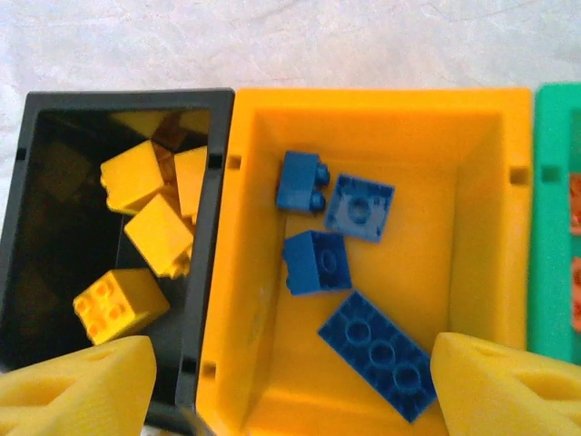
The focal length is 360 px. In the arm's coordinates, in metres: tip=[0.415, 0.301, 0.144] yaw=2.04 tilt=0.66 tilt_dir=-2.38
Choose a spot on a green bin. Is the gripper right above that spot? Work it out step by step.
Green bin: pixel (549, 228)
Where the gripper would land: (332, 316)
Gap right in the image ≈ 0.083 m
Gap up in the image ≈ 0.036 m
Image right, in the arm's axes = (cos(yaw), sin(yaw)) = (cos(2.04), sin(2.04)) = (-0.452, 0.892)
Image up, in the arm's axes = (-sin(yaw), cos(yaw)) = (-0.892, -0.452)
Move = gap right · image right + gap up · image up = 0.083 · (-0.452, 0.892) + 0.036 · (-0.892, -0.452) = (-0.070, 0.058) m
Goal = tip + move = (0.415, 0.301) + (-0.070, 0.058) = (0.345, 0.359) m
Length of the move = √((-0.070)² + 0.058²) = 0.091 m
Lined up (within 0.02 m)? 0.091 ≥ 0.02, so no
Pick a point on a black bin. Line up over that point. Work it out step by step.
Black bin: pixel (201, 273)
Where the gripper would land: (332, 316)
Gap right in the image ≈ -0.050 m
Gap up in the image ≈ 0.022 m
Image right, in the arm's axes = (cos(yaw), sin(yaw)) = (cos(2.04), sin(2.04)) = (-0.452, 0.892)
Image up, in the arm's axes = (-sin(yaw), cos(yaw)) = (-0.892, -0.452)
Move = gap right · image right + gap up · image up = -0.050 · (-0.452, 0.892) + 0.022 · (-0.892, -0.452) = (0.003, -0.055) m
Goal = tip + move = (0.415, 0.301) + (0.003, -0.055) = (0.418, 0.246) m
Length of the move = √(0.003² + (-0.055)²) = 0.055 m
Lined up already (within 0.02 m)? 0.055 ≥ 0.02, so no
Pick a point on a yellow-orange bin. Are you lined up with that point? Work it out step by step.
Yellow-orange bin: pixel (381, 113)
Where the gripper would land: (332, 316)
Gap right in the image ≈ 0.029 m
Gap up in the image ≈ 0.086 m
Image right, in the arm's axes = (cos(yaw), sin(yaw)) = (cos(2.04), sin(2.04)) = (-0.452, 0.892)
Image up, in the arm's axes = (-sin(yaw), cos(yaw)) = (-0.892, -0.452)
Move = gap right · image right + gap up · image up = 0.029 · (-0.452, 0.892) + 0.086 · (-0.892, -0.452) = (-0.090, -0.013) m
Goal = tip + move = (0.415, 0.301) + (-0.090, -0.013) = (0.325, 0.288) m
Length of the move = √((-0.090)² + (-0.013)²) = 0.091 m
Lined up (within 0.02 m)? 0.091 ≥ 0.02, so no
